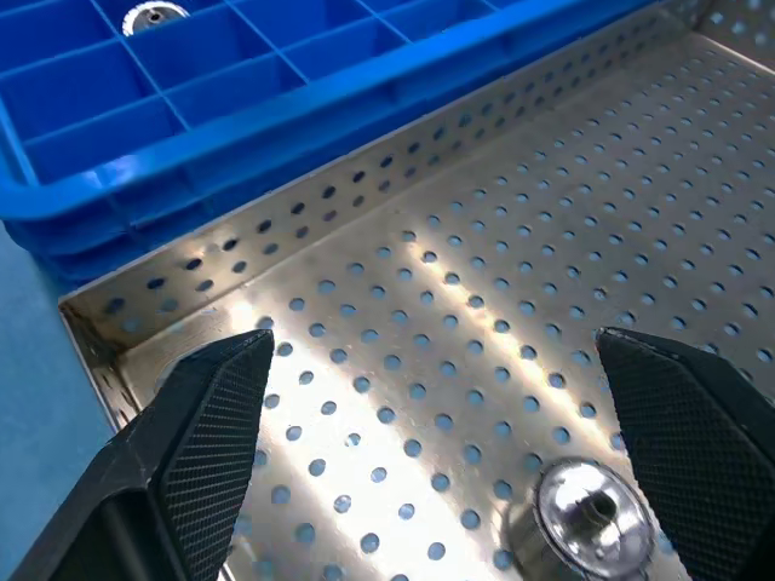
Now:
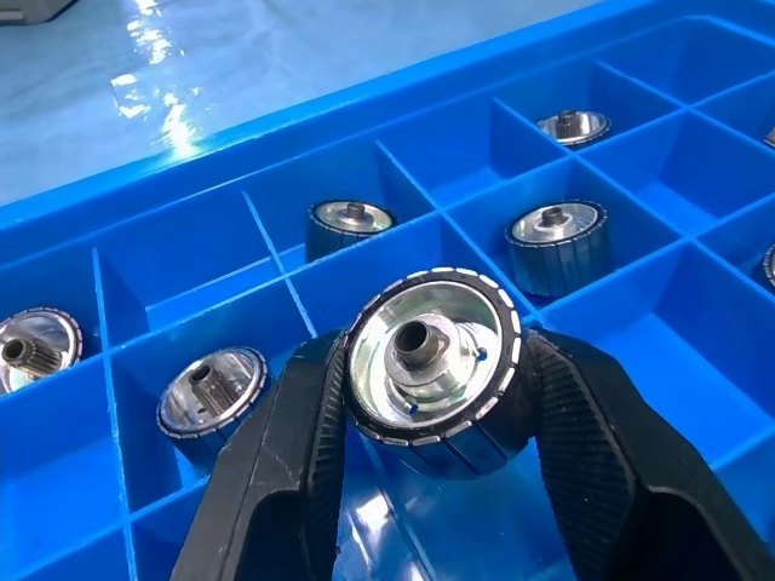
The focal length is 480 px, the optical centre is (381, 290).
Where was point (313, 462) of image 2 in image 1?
on the gripper
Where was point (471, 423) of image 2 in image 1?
moved
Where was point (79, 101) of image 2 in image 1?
out of view
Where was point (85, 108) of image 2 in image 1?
out of view
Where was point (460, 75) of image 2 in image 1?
out of view
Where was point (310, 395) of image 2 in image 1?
on the gripper
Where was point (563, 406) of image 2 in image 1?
on the gripper
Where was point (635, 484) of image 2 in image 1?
on the gripper
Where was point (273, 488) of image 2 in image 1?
on the gripper
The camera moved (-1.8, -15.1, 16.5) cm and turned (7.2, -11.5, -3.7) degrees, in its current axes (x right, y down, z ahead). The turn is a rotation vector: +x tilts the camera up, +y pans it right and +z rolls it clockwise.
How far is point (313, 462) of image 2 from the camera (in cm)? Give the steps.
Match in image 1: it moves with the camera, so can't triangulate
Depth by eye ≈ 6.4 cm
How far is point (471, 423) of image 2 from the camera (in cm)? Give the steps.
Match in image 1: it moved, so can't triangulate
Depth by eye ≈ 7.7 cm
